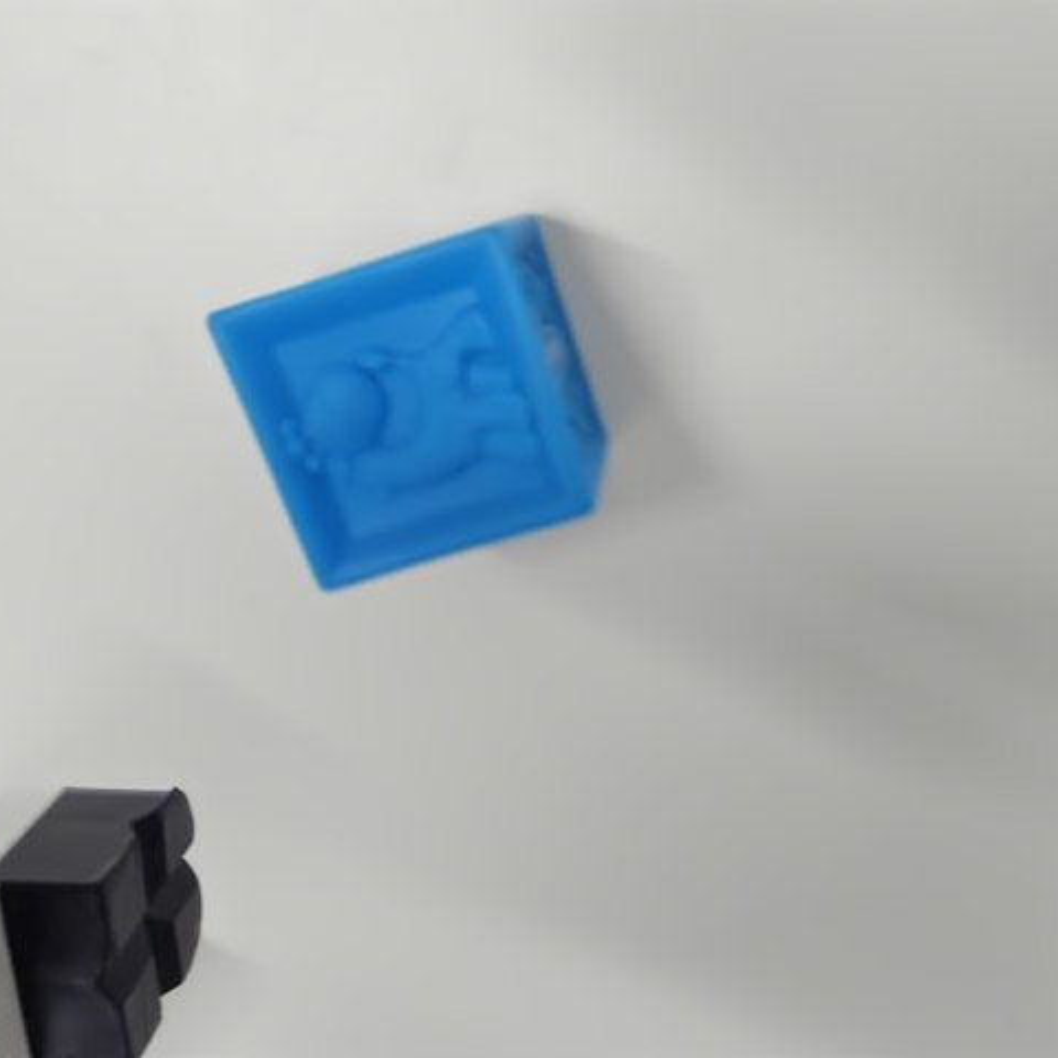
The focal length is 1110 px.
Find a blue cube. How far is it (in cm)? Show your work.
Location: (411, 384)
Edges: (371, 262), (460, 549)
Apparent size = √((460 - 371)² + (549 - 262)²) = 300 px
Real size ≈ 5.3 cm
Depth = focal length × real size / apparent size = 1110 × 5.3 / 300 = 19.6 cm
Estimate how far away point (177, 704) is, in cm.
27.2
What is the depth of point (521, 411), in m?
0.199
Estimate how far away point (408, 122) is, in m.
0.235
